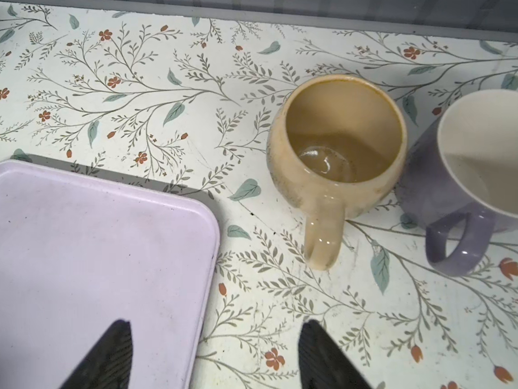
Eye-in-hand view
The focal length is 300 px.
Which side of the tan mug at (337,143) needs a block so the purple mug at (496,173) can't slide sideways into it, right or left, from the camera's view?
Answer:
right
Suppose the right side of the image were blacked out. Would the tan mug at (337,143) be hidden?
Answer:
yes
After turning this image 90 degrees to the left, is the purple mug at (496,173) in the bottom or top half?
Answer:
top
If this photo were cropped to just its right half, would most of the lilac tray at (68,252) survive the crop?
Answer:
no
